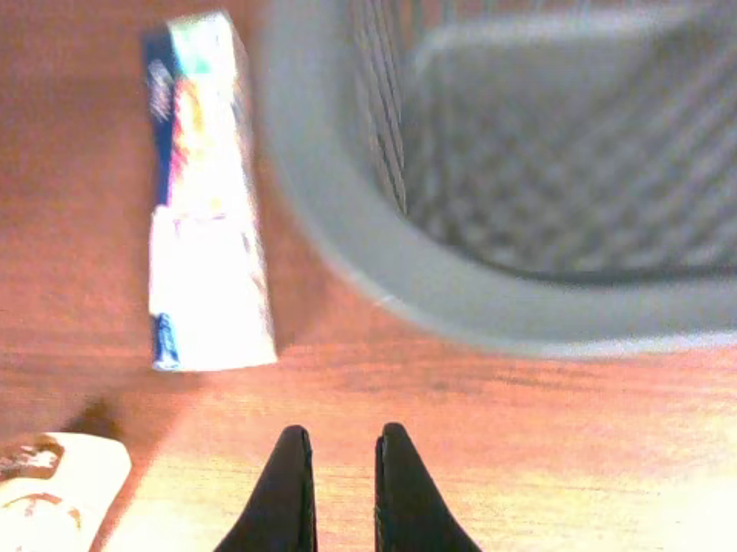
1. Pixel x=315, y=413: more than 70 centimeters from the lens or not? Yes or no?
No
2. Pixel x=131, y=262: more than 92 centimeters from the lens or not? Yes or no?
No
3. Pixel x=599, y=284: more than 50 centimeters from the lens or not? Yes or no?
No
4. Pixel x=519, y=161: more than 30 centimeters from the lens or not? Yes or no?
Yes
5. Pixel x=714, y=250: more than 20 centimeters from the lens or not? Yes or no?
Yes
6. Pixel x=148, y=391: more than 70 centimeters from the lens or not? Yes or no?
No
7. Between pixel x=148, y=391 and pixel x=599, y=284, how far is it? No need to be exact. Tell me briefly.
roughly 35 centimeters
